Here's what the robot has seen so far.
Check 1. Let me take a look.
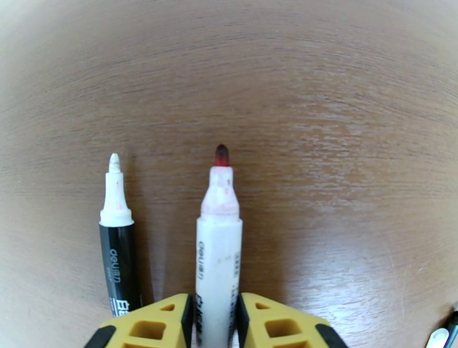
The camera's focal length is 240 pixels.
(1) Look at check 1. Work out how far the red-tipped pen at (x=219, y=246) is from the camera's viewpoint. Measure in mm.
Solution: 78 mm
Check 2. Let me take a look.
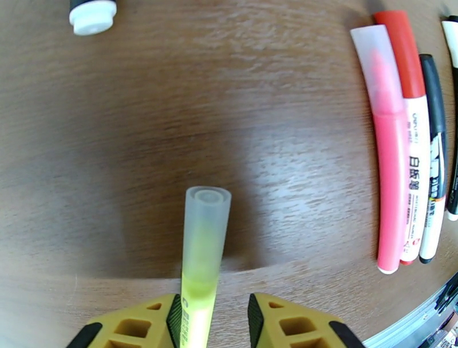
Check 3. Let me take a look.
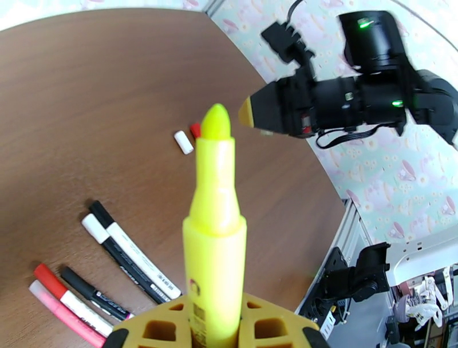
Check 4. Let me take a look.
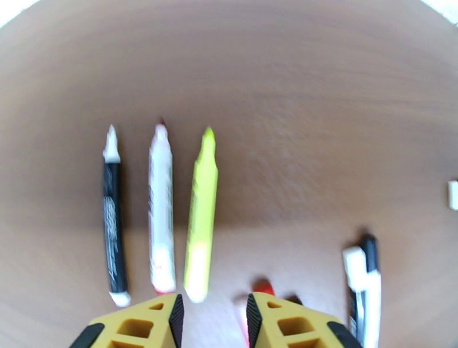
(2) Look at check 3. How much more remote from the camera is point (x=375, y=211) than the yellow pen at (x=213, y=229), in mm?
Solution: 539 mm
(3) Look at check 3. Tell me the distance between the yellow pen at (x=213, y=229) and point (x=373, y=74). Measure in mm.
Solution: 250 mm
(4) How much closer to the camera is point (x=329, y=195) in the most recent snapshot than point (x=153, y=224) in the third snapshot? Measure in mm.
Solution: 101 mm
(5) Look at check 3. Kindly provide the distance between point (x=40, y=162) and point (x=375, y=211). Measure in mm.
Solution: 770 mm
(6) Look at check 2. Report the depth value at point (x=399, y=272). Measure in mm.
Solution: 129 mm
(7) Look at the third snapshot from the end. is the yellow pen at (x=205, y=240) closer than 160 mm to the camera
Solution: yes
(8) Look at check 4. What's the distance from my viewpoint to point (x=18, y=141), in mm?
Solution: 189 mm
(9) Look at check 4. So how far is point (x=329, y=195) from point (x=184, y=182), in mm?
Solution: 113 mm
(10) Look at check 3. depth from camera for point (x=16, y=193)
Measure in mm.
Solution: 189 mm
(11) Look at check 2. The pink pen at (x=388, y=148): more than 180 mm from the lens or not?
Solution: no
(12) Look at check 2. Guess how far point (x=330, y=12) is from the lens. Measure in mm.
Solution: 65 mm
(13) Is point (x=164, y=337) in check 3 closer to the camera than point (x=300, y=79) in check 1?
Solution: yes
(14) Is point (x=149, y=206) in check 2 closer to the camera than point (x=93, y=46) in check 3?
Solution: yes
